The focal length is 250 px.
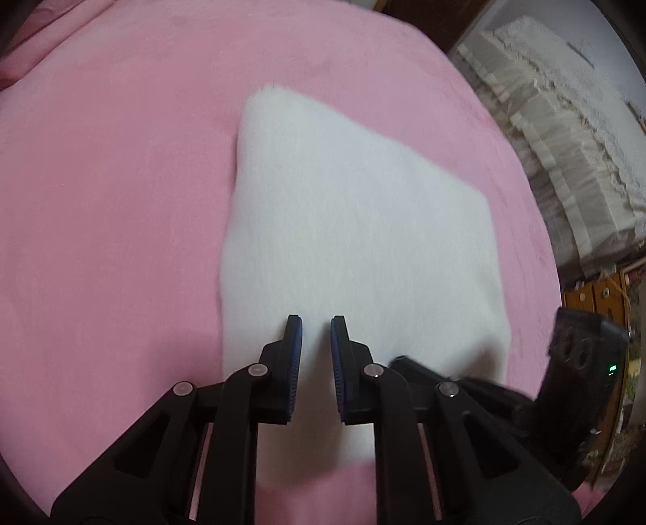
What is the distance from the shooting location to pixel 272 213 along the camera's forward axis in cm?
16.3

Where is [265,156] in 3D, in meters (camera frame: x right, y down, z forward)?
(-0.041, -0.081, 0.173)

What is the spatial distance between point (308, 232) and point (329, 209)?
2.5cm

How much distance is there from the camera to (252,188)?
0.544ft

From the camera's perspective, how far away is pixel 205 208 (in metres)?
0.157

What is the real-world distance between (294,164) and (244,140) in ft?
0.158

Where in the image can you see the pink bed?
(121, 202)

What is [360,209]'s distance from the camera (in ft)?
0.620

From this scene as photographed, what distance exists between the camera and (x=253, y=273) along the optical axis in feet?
0.503

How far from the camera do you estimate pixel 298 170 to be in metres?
0.176

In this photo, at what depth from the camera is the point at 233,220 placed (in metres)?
0.163

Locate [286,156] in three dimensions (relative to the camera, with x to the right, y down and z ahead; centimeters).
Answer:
(-2.6, -8.2, 17.6)

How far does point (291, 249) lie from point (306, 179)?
55 mm

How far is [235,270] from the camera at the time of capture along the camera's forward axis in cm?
15.3

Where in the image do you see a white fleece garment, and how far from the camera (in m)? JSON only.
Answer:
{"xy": [355, 226], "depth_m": 0.183}

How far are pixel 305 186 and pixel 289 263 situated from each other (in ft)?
0.193
